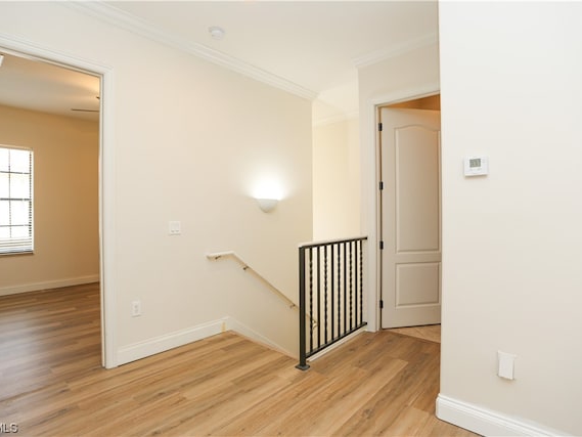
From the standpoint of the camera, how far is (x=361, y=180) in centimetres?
358

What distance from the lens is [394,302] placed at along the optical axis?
356 cm

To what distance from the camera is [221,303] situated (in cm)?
342

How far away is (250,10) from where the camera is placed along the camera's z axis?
2.60m

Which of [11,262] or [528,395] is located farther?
[11,262]

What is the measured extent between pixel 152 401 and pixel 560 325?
2336mm

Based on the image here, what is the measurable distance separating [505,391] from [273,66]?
11.2 feet

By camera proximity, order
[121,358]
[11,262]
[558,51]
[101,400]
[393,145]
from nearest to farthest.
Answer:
[558,51] < [101,400] < [121,358] < [393,145] < [11,262]

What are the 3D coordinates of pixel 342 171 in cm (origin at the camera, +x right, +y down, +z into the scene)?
(87, -81, 576)

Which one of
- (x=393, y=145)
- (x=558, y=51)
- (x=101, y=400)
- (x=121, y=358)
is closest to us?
(x=558, y=51)

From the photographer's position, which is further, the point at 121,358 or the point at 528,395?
the point at 121,358

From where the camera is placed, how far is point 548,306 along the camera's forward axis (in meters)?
1.70

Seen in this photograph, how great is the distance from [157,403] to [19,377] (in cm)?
120

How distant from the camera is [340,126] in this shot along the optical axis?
5.81 metres

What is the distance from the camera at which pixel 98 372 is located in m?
2.50

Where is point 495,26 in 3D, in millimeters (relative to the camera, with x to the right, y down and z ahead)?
(1066, -1005, 1791)

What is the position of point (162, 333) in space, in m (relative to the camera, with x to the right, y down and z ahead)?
(-1.14, 1.01, 2.91)

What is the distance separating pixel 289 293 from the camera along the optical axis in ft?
14.1

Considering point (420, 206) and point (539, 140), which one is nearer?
point (539, 140)

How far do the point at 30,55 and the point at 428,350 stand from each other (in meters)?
3.81

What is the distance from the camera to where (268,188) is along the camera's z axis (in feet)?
12.9

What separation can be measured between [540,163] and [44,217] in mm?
6373

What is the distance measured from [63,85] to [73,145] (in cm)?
180
